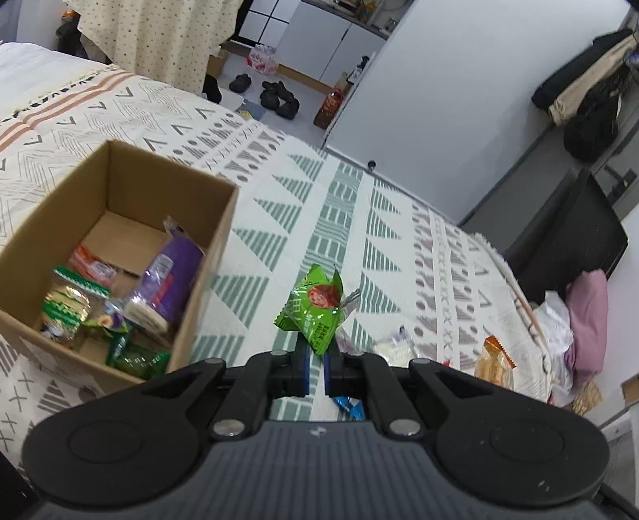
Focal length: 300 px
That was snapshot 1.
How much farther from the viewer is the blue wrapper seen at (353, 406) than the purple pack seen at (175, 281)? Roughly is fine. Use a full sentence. Depth-wise, the blue wrapper seen at (353, 406) exceeds the purple pack seen at (175, 281) by 4 centimetres.
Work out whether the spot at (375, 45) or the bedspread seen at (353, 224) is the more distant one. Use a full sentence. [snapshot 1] Between the spot at (375, 45) and the bedspread seen at (353, 224), the object deeper in the scene is the spot at (375, 45).
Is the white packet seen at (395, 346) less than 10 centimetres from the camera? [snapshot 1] no
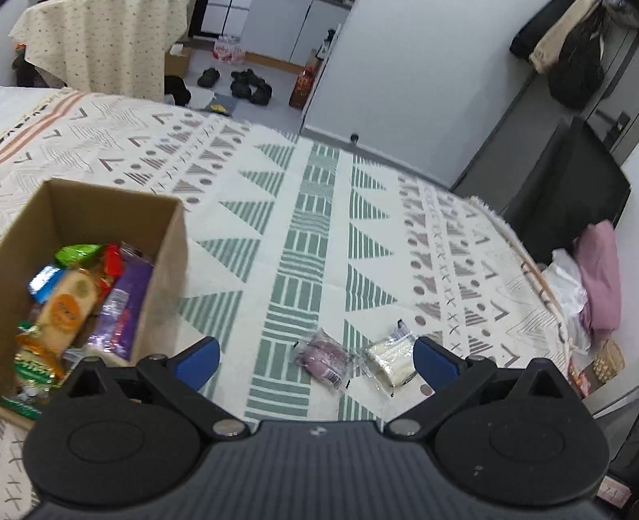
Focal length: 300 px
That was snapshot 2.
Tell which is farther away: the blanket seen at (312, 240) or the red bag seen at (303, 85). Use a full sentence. Checking the blanket seen at (312, 240) against the red bag seen at (303, 85), the farther from the camera turns out to be the red bag.
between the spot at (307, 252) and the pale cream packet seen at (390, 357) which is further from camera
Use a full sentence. For the spot at (307, 252) versus the pale cream packet seen at (390, 357), the deeper object is the spot at (307, 252).
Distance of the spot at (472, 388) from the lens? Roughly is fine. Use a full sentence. The image puts the spot at (472, 388) at a depth of 7 centimetres.
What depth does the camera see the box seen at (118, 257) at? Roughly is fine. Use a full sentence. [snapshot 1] The camera sees the box seen at (118, 257) at a depth of 25 centimetres.
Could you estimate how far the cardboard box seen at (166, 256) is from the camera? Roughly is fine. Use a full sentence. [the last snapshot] The depth of the cardboard box seen at (166, 256) is 19 centimetres.
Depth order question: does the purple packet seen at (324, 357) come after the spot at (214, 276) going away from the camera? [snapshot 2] no
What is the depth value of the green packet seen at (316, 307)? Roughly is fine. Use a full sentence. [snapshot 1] The scene depth at the green packet seen at (316, 307) is 13 centimetres.
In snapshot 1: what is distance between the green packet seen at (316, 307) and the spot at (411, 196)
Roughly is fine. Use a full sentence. The straight-line distance between the green packet seen at (316, 307) and the spot at (411, 196) is 160 centimetres.
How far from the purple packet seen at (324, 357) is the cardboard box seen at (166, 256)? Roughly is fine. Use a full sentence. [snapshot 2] In the real scene, the cardboard box seen at (166, 256) and the purple packet seen at (324, 357) are separated by 16 centimetres, point to point.
